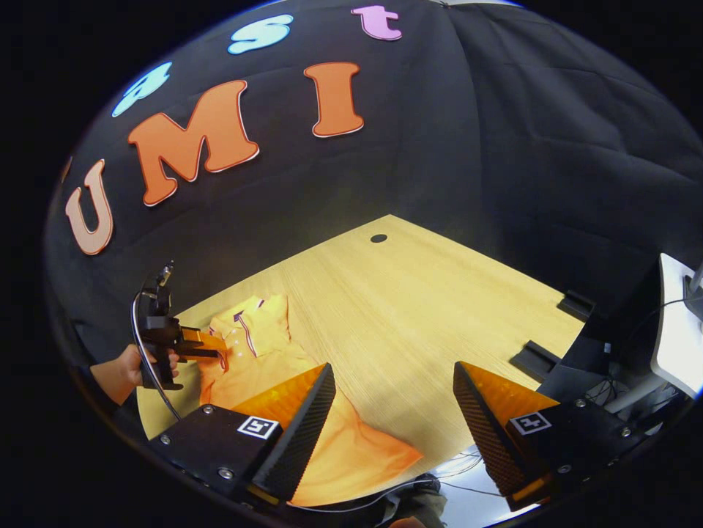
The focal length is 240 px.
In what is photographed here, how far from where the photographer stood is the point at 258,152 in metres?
0.530

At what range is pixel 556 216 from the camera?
447 millimetres

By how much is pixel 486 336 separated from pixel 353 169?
63.6 cm

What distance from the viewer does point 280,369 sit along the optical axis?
1.196 ft

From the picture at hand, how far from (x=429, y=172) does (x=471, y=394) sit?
0.806m

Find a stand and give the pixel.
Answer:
(686,323)

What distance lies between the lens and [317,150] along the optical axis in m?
0.601

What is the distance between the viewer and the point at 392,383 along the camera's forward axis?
30.6 cm

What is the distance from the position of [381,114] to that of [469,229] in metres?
0.534

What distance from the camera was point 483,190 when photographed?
2.016ft

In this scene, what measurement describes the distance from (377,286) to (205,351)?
41.2 cm

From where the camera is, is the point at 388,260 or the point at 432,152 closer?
the point at 388,260

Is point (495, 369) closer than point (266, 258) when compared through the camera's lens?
Yes

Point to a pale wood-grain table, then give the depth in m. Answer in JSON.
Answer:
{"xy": [393, 314], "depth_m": 0.430}

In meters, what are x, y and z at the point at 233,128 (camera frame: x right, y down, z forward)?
(-0.324, -0.391, 0.453)

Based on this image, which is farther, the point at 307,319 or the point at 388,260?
the point at 388,260

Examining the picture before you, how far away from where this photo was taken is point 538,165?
1.405 ft

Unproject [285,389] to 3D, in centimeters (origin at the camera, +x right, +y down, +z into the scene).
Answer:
(-3.9, 7.6, 10.8)

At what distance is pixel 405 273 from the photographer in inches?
20.89
